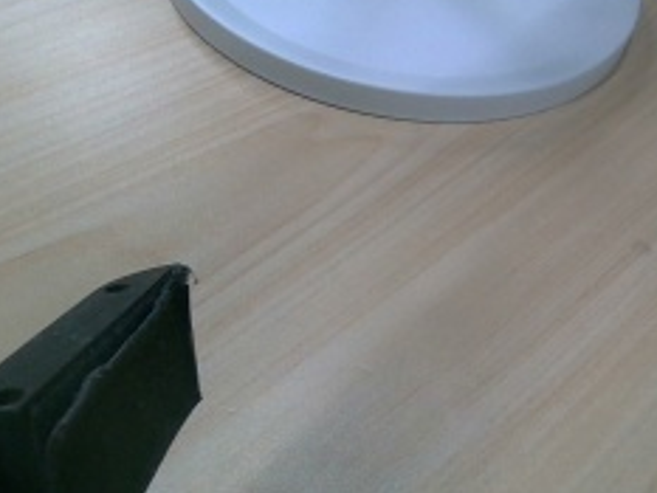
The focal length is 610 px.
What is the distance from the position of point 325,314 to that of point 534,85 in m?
0.117

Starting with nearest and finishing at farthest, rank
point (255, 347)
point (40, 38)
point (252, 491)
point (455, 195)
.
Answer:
1. point (252, 491)
2. point (255, 347)
3. point (455, 195)
4. point (40, 38)

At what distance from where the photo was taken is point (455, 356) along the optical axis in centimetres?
16.6

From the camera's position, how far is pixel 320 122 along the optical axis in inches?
8.48

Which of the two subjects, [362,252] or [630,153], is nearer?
[362,252]

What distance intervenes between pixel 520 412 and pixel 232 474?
74mm

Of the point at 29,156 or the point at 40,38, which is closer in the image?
the point at 29,156

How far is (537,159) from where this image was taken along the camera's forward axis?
0.210 meters

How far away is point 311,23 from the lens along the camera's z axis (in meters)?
0.229

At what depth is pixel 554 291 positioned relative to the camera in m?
0.179

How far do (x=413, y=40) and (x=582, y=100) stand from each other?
0.070 m

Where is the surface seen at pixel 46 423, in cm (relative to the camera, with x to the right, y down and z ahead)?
(-2.8, 1.8, 6.4)

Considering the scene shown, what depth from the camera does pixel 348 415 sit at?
0.509 feet

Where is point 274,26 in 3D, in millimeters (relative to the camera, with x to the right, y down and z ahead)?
(-19, -80, 227)

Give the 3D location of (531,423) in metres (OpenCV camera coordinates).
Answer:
(0.053, 0.047, 0.155)

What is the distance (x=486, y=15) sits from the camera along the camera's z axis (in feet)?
0.791

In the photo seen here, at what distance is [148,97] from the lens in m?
0.218

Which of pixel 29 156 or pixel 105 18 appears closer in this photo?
pixel 29 156

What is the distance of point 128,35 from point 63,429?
20.1cm

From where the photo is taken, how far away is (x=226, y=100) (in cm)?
21.9

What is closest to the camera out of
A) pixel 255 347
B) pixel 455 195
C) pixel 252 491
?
pixel 252 491

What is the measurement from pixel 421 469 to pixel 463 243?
0.234 feet

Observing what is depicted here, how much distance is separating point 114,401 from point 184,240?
0.367ft
